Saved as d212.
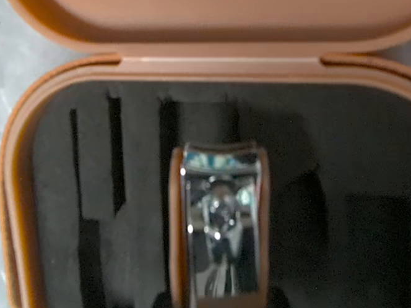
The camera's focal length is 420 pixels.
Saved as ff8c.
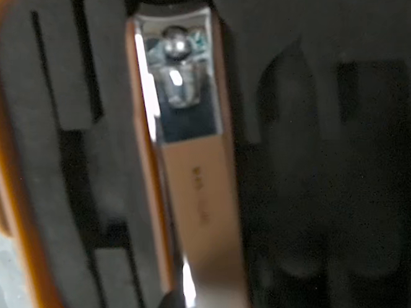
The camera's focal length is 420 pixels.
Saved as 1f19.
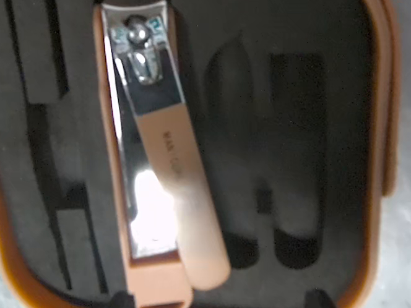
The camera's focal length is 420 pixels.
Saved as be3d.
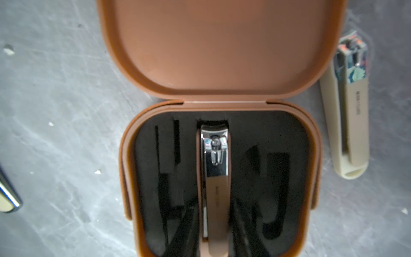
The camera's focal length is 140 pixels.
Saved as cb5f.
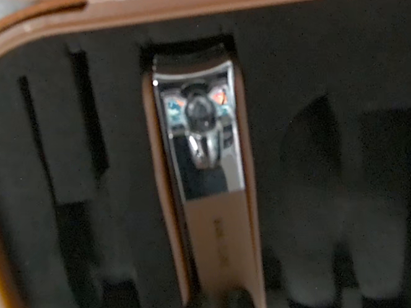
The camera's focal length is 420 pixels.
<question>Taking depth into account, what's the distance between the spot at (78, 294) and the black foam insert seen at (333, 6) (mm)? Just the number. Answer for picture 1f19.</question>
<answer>113</answer>
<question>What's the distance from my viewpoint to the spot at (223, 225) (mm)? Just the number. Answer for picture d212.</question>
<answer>83</answer>
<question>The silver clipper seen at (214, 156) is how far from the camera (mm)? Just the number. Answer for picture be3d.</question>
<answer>67</answer>
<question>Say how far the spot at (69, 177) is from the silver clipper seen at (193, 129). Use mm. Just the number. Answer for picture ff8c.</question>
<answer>36</answer>
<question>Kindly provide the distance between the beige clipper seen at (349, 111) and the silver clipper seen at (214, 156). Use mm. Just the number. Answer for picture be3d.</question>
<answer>74</answer>
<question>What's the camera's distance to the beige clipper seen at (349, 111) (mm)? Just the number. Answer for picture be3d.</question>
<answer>75</answer>
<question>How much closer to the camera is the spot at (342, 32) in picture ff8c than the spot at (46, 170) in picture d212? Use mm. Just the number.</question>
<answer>29</answer>
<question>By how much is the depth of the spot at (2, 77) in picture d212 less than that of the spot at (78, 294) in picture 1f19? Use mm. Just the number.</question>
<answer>29</answer>
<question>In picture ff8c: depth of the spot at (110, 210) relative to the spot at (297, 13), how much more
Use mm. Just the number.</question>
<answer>28</answer>
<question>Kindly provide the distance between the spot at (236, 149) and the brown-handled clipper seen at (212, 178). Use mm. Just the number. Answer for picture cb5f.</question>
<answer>8</answer>
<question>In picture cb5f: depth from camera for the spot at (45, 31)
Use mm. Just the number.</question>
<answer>72</answer>
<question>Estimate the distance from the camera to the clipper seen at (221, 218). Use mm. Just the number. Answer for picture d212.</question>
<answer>82</answer>
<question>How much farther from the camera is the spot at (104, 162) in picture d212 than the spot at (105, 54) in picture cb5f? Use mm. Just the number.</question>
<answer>25</answer>
